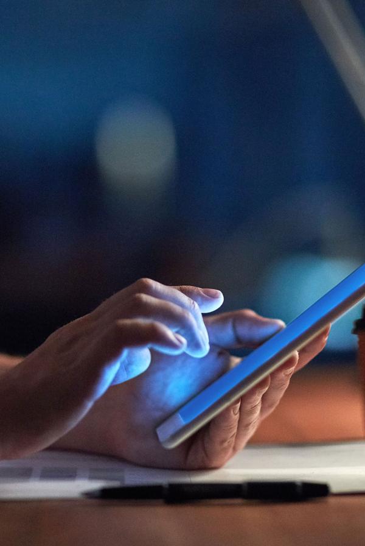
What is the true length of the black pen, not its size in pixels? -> around 13.8 centimeters
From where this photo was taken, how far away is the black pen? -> around 53.6 centimeters
